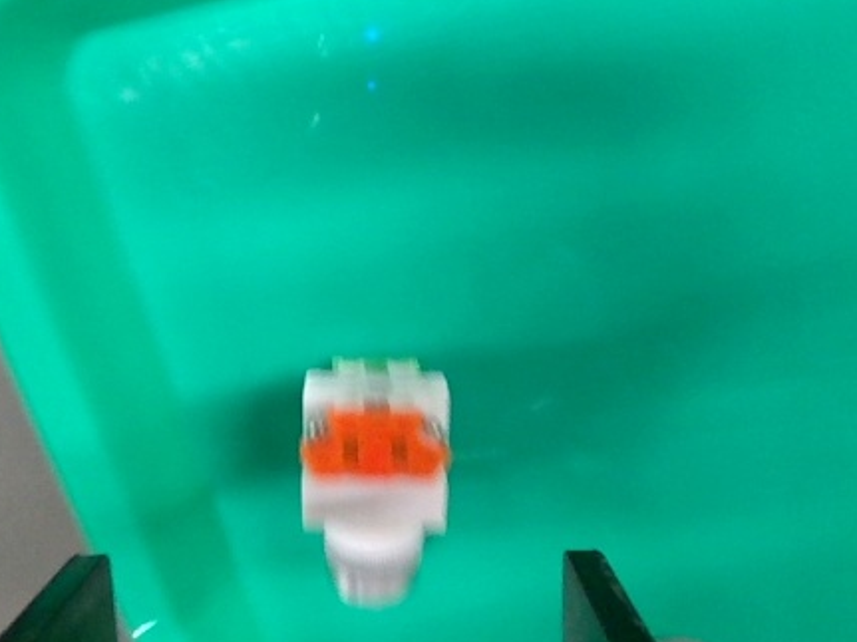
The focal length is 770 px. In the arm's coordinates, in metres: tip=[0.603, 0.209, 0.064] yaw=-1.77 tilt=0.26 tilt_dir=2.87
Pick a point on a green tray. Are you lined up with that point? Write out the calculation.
Green tray: pixel (615, 124)
Where the gripper would land: (351, 511)
Offset right in the image ~ 0.067 m
Offset up in the image ~ 0.092 m
Image right, in the arm's axes = (cos(yaw), sin(yaw)) = (cos(-1.77), sin(-1.77)) = (-0.198, -0.980)
Image up, in the arm's axes = (-sin(yaw), cos(yaw)) = (0.980, -0.198)
Move = offset right * image right + offset up * image up = 0.067 * (-0.198, -0.980) + 0.092 * (0.980, -0.198) = (0.077, -0.084) m
Target = tip + move = (0.603, 0.209) + (0.077, -0.084) = (0.680, 0.125) m
Distance to move = sqrt(0.077**2 + (-0.084)**2) = 0.114 m
Lined up (within 0.02 m)? 0.114 >= 0.02, so no
